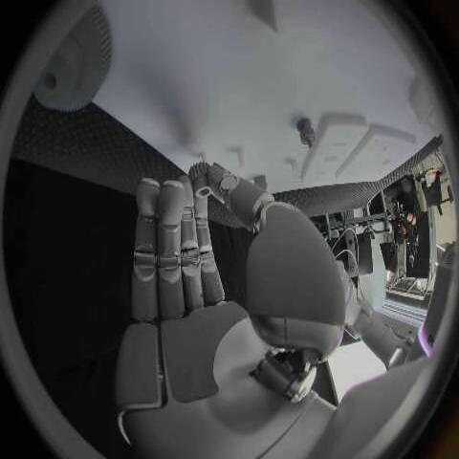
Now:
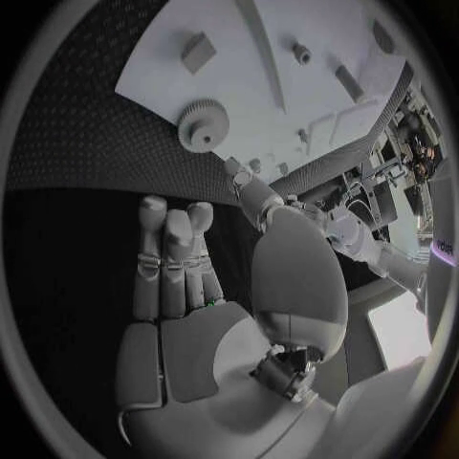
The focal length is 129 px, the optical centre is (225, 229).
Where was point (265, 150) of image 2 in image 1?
[227, 138]
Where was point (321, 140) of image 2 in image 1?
[329, 159]
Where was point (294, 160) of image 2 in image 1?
[278, 176]
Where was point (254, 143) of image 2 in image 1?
[201, 114]
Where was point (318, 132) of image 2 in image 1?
[332, 141]
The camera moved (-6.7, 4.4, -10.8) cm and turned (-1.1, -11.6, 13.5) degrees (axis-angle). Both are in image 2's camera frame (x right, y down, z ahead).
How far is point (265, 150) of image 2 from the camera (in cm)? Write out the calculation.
In image 1: (227, 138)
Lens distortion: too large to triangulate
Depth by eye: about 22.0 cm
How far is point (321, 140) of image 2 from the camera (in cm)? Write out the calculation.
In image 1: (329, 159)
Lens distortion: too large to triangulate
Depth by eye: about 20.5 cm
